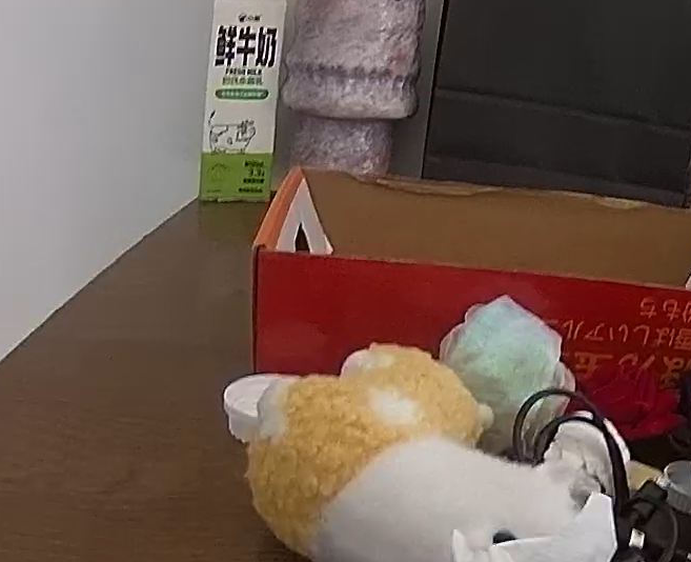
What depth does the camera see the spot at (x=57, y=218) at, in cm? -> Somewhere near 91.9 cm.
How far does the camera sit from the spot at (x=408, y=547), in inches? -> 8.3 in, roughly.
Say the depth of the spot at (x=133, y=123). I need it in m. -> Around 0.877 m.
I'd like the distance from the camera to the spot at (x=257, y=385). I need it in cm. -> The camera is 34.8 cm from the spot at (x=257, y=385).
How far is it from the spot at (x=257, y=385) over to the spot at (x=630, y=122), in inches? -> They're about 20.2 in apart.
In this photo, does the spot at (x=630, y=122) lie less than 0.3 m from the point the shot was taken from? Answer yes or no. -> no
